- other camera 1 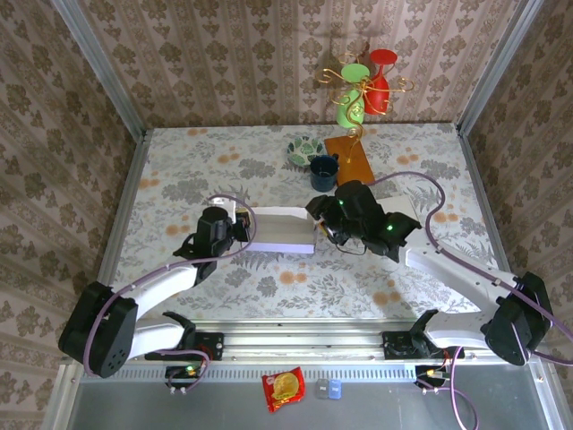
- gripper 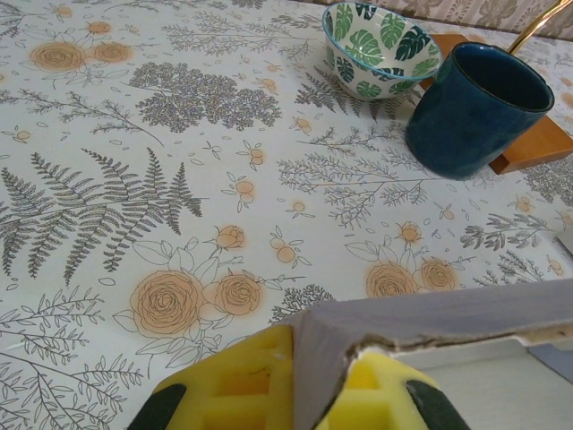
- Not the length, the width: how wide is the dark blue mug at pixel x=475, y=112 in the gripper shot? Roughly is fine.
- 8 cm
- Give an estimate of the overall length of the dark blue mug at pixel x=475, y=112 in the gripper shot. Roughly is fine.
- 12 cm
